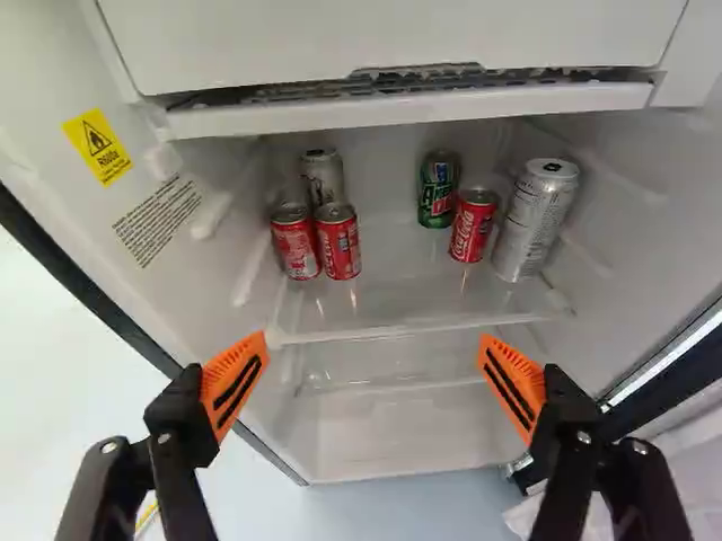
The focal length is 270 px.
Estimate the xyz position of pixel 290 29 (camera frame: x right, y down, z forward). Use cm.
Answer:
(-4.3, -13.6, 14.1)

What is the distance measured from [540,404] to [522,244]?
0.890 ft

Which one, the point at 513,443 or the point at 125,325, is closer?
the point at 125,325

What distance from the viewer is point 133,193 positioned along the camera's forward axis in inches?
6.34

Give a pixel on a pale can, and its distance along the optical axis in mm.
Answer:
[324,176], 376 mm

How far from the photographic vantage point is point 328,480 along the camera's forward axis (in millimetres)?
522

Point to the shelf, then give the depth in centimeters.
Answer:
(384, 298), 55.3 centimeters

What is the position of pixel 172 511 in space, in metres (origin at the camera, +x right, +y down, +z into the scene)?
(-0.062, 0.071, 0.081)

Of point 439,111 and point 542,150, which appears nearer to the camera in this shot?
point 439,111

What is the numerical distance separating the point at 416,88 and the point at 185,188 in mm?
188

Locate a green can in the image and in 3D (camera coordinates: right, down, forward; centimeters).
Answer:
[439, 189], at (11.1, -15.1, 43.8)

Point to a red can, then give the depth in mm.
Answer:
(473, 225), 375 mm

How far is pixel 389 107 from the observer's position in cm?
18.1

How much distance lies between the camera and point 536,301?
1.217ft

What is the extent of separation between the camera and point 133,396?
26.68 inches

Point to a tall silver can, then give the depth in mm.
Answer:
[536,220], 314 mm

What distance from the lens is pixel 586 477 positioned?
9.0cm

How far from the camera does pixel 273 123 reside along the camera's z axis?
183 mm

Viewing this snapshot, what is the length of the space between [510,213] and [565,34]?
20.2cm

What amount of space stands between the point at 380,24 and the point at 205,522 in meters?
0.229

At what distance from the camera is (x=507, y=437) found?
0.525 m

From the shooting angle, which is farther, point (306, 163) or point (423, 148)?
point (423, 148)
